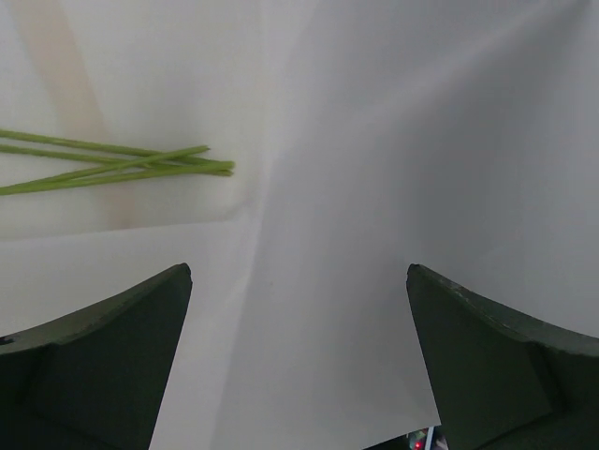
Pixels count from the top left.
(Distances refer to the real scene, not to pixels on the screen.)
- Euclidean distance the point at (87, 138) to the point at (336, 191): 0.194 m.
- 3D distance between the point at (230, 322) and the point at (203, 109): 0.176 m.
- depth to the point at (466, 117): 0.352 m.
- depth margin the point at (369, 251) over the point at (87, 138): 0.113 m.
